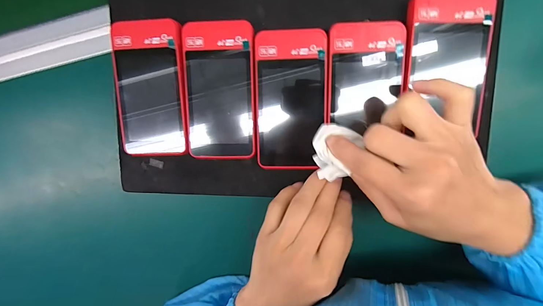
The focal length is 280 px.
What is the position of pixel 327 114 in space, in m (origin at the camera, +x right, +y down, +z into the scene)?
(0.049, -0.034, 0.247)

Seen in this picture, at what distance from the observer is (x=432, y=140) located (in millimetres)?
190

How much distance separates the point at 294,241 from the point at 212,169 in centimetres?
10.9

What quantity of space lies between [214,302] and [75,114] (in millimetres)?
414

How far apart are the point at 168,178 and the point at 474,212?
0.257 m

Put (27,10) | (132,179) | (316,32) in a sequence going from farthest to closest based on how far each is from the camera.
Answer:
(27,10) > (132,179) > (316,32)

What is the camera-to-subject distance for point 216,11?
0.305 m

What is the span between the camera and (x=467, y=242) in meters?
0.202

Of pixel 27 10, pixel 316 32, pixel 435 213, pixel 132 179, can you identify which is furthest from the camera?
pixel 27 10

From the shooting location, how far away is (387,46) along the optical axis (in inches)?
9.17

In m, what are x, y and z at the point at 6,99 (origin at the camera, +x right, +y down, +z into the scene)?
(-0.344, -0.070, 0.367)

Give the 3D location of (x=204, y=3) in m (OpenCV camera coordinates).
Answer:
(-0.071, -0.158, 0.300)

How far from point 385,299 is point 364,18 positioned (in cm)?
22.9

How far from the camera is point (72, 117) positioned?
1.607ft

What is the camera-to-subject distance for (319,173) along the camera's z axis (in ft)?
0.795

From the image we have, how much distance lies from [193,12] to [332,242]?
26.5cm

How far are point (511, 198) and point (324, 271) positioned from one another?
14.4cm

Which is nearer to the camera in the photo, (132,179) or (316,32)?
(316,32)

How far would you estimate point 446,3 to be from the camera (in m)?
0.224

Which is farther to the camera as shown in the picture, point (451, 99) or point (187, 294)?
point (187, 294)

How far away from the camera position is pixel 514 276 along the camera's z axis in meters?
0.205

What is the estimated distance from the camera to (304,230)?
22.5cm

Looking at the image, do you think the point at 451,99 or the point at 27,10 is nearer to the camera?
the point at 451,99
